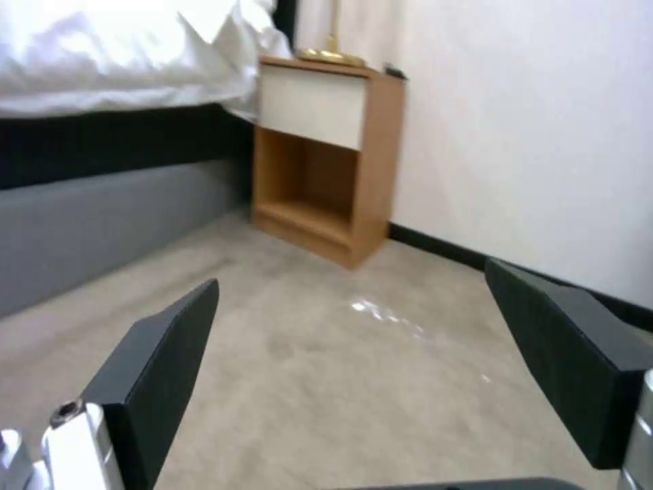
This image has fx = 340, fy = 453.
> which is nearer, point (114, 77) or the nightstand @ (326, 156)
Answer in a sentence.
Between point (114, 77) and the nightstand @ (326, 156), the one more in the foreground is point (114, 77).
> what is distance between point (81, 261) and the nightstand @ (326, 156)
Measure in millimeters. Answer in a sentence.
In the real scene, point (81, 261) and the nightstand @ (326, 156) are separated by 841 mm, point to point.
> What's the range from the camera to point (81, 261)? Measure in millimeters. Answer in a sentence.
The depth of point (81, 261) is 762 mm.
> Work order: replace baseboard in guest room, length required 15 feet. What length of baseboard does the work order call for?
15 feet
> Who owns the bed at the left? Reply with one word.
Unknown
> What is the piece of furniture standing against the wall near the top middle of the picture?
It is a small wooden nightstand with a pale drawer front and an open shelf below.
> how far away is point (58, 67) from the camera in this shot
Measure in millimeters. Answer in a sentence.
Measured from the camera, point (58, 67) is 628 mm away.
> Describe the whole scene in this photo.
The photo shows the corner of a bedroom with a beige floor and a pale wall with a dark baseboard. A bed with white bedding is on the left, and a wooden nightstand holding the brass-colored base of something stands beside it. Two dark gripper fingers reach into view from the left and right edges.
